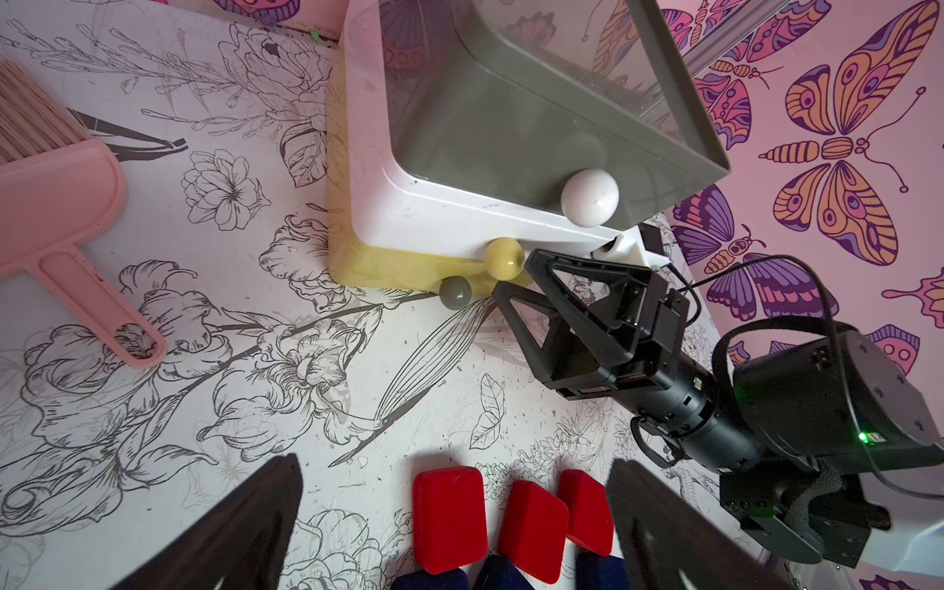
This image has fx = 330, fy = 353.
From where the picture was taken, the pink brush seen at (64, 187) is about 7.9 inches away.
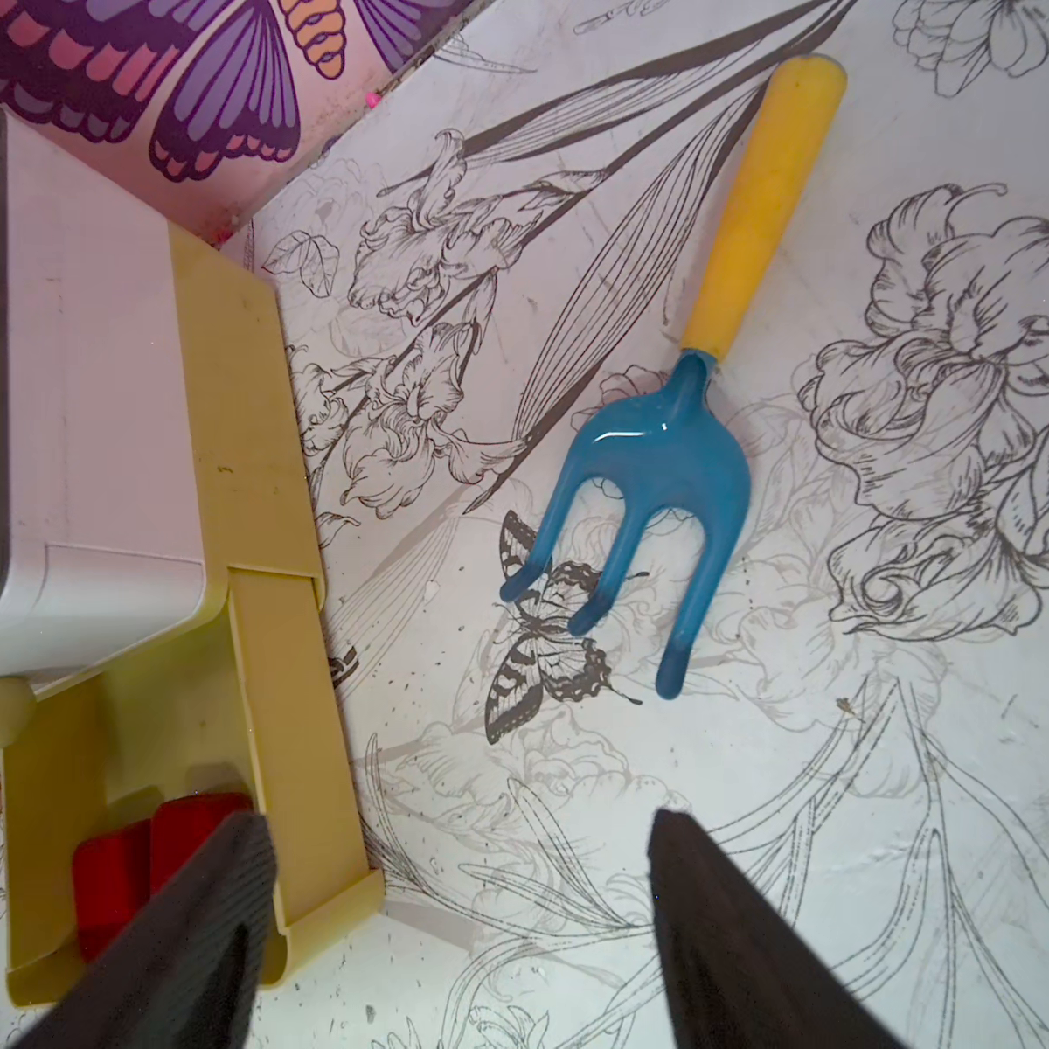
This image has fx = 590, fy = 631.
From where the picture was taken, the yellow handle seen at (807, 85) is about 8.1 inches away.
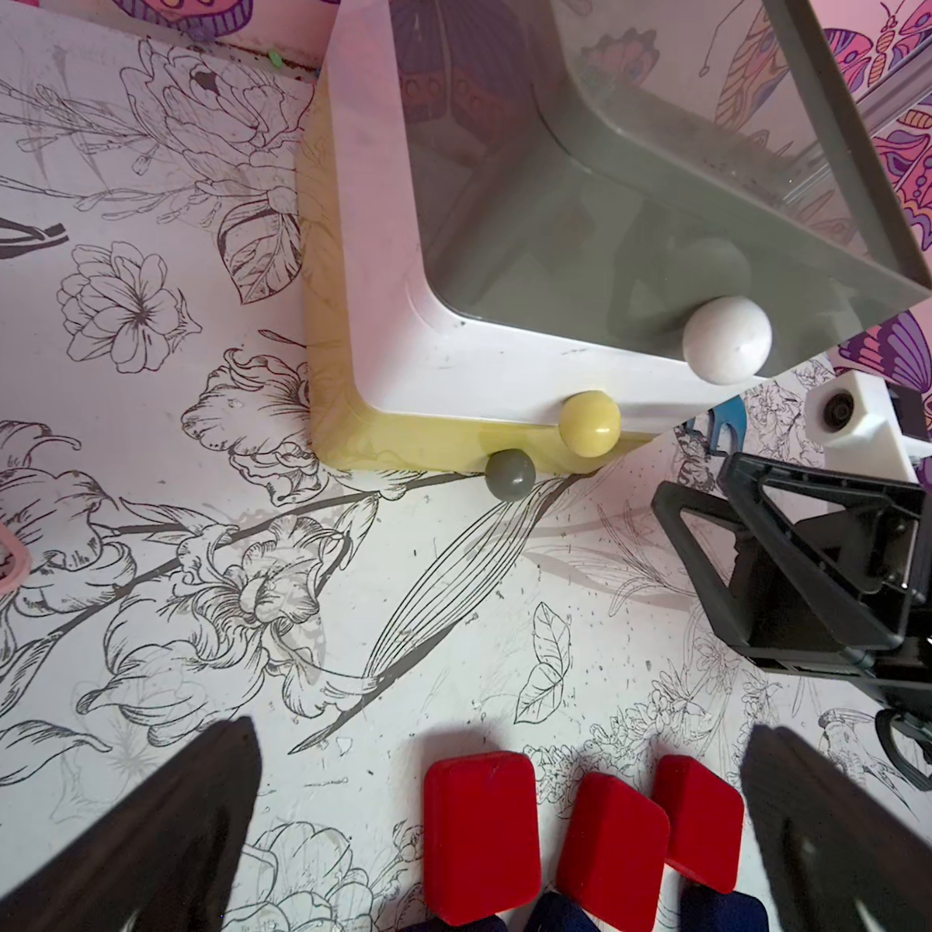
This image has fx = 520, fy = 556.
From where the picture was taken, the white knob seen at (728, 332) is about 7.4 inches away.
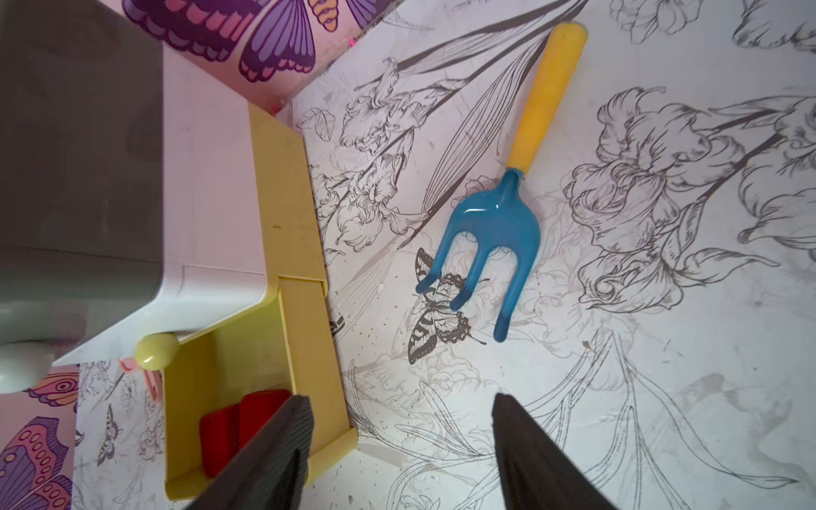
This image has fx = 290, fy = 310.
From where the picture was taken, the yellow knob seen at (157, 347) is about 9.0 inches away.
